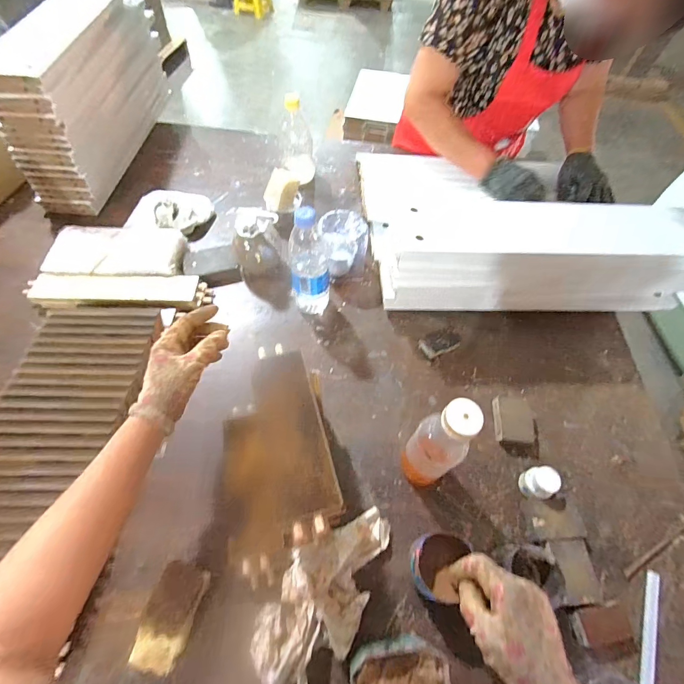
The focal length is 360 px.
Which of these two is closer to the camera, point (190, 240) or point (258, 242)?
point (258, 242)

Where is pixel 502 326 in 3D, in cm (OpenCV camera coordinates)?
(30.6, -3.0, 67.8)

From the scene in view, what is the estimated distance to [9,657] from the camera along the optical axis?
0.267 m

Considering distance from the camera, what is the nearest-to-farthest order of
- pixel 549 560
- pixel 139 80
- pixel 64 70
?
pixel 549 560
pixel 64 70
pixel 139 80

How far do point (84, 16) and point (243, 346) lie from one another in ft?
2.306

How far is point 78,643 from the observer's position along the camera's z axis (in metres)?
0.427

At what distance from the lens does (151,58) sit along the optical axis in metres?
0.903

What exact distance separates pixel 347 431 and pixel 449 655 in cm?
28.7

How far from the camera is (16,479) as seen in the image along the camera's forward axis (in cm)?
48.1

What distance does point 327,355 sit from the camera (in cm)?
63.2

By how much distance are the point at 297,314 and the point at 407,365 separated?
22.5cm

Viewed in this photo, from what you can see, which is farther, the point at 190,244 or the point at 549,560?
the point at 190,244

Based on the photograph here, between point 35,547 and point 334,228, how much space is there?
57.8 cm

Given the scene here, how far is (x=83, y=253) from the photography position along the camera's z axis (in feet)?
2.159

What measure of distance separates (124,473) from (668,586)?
0.671 meters

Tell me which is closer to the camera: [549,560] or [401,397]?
[549,560]

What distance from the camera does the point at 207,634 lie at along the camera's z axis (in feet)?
1.446

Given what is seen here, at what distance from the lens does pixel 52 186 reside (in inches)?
28.19

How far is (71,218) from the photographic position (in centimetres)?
77.7

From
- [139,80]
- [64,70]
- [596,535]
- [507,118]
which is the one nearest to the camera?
[596,535]

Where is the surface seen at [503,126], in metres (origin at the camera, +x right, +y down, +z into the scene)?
(0.370, -0.495, 0.796)

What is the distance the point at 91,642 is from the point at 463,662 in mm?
429

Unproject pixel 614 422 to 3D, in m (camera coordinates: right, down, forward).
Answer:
(0.445, 0.130, 0.588)
